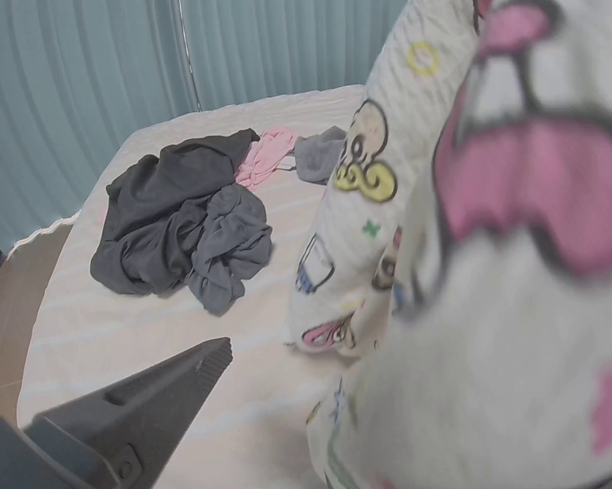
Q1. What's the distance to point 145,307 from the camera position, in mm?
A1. 327

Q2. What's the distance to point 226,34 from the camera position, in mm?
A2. 1070

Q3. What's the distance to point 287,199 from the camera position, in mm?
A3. 475

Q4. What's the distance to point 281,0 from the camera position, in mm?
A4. 1034

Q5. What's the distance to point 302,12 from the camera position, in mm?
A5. 1114

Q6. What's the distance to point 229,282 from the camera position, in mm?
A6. 313

